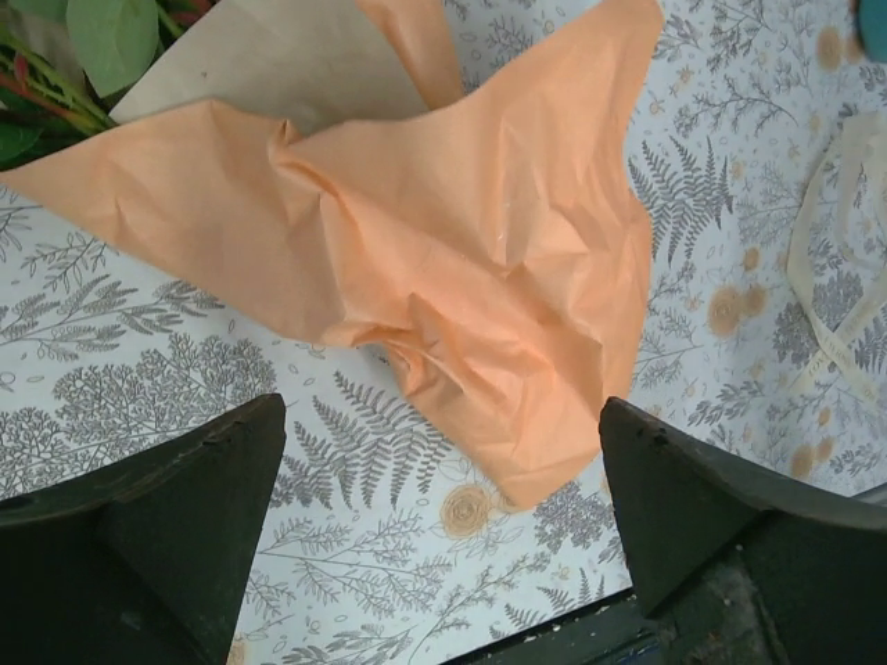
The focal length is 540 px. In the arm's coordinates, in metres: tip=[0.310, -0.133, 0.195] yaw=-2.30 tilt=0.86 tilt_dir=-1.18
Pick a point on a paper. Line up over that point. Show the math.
Paper: pixel (469, 236)
Where the gripper would land: (321, 350)
Offset right in the image ≈ 0.050 m
Offset up in the image ≈ 0.052 m
Image right, in the arm's axes = (cos(yaw), sin(yaw)) = (cos(-2.30), sin(-2.30)) = (-0.666, -0.746)
Image up, in the arm's axes = (-sin(yaw), cos(yaw)) = (0.746, -0.666)
Move = offset right × image right + offset up × image up = 0.050 × (-0.666, -0.746) + 0.052 × (0.746, -0.666) = (0.005, -0.072) m
New position = tip + move = (0.310, -0.133) + (0.005, -0.072) = (0.315, -0.205) m
Distance to move = √(0.005² + (-0.072)²) = 0.072 m
Lined up already (within 0.02 m)? 0.072 ≥ 0.02, so no
